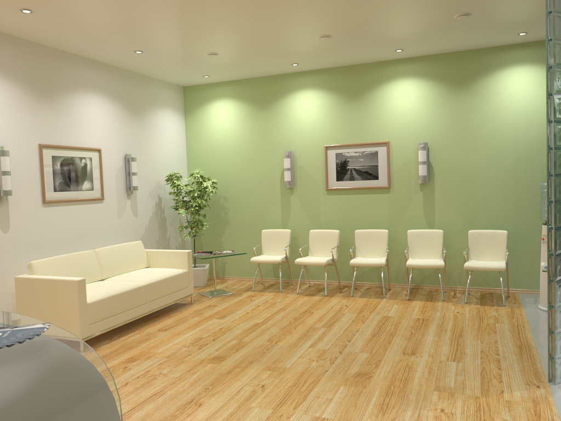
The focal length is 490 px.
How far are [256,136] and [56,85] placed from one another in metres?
3.13

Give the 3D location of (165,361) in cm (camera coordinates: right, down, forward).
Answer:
(-107, 141, 453)

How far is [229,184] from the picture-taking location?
27.0ft

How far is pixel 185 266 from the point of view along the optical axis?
6.63 metres

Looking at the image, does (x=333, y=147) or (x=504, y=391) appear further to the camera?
(x=333, y=147)

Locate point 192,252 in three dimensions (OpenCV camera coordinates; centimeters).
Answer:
(-122, 59, 670)

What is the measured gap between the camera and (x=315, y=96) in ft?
24.8

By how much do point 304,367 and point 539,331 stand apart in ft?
8.41

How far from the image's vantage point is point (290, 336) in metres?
5.12

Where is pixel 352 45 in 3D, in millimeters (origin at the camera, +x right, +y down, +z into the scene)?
(929, -2123, 6265)

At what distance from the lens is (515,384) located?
12.3 feet

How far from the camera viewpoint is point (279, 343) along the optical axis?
4904 millimetres

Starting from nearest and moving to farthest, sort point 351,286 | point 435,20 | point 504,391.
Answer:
point 504,391 < point 435,20 < point 351,286

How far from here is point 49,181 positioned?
18.9 ft

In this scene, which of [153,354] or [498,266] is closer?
[153,354]

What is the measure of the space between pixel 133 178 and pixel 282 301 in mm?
2762

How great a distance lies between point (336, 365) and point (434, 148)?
12.7 feet

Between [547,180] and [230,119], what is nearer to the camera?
[547,180]

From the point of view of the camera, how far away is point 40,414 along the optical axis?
1054 mm

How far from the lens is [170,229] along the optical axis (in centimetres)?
802

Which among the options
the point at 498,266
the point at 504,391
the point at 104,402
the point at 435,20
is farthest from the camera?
the point at 498,266

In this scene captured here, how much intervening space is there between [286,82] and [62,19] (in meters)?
3.63

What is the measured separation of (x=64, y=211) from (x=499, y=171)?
572 cm
